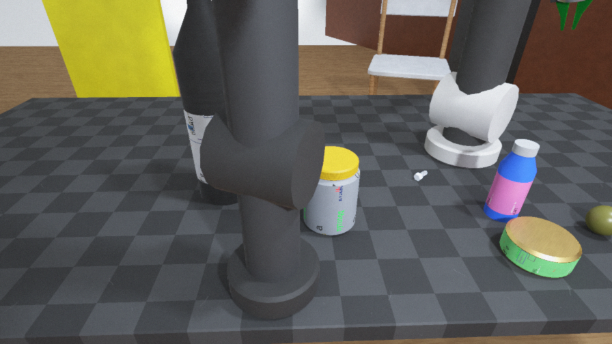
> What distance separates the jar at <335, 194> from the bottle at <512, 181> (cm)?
25.8 centimeters
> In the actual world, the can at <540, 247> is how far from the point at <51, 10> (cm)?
171.7 centimeters
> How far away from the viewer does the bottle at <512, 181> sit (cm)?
47.1 centimeters
